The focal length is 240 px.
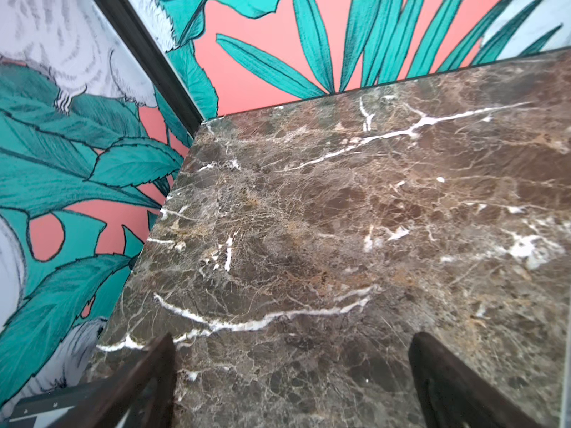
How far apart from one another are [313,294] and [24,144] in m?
0.325

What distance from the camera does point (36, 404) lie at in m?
0.216

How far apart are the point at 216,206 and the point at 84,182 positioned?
0.527 ft

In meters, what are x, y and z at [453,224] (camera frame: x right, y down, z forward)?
(0.153, 0.009, 0.215)

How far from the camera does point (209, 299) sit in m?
0.251

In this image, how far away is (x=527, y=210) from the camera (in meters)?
0.202

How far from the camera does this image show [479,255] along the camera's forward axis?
0.642 ft

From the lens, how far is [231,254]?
10.74 inches

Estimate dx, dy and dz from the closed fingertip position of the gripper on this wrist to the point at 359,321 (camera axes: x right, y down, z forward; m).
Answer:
(0.059, 0.035, 0.101)

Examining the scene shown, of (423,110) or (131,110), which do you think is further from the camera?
(131,110)

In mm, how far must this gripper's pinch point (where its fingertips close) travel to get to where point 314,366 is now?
116

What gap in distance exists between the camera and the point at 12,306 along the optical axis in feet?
0.780

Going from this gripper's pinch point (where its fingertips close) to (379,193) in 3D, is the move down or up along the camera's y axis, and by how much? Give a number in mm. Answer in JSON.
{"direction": "up", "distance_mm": 69}

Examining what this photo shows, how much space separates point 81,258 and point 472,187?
438mm

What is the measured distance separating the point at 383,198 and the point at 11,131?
15.01 inches

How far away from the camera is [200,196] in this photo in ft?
1.119

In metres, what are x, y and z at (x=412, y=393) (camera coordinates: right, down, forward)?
(0.087, 0.115, 0.165)

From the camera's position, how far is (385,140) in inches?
11.53

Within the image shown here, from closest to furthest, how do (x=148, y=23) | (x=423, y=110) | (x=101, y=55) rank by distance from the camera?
(x=423, y=110) < (x=101, y=55) < (x=148, y=23)

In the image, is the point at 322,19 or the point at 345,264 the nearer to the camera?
the point at 345,264

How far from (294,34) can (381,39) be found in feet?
0.408

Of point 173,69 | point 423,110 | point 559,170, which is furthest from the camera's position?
point 173,69

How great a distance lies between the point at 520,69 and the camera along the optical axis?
11.32 inches

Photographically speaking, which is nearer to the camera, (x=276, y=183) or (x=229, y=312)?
(x=229, y=312)

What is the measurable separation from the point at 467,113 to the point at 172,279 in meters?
0.389

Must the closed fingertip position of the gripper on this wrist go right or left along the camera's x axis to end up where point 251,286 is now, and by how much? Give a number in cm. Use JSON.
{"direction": "left", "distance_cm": 3.6}

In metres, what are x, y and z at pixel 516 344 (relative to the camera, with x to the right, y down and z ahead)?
(0.156, 0.082, 0.160)
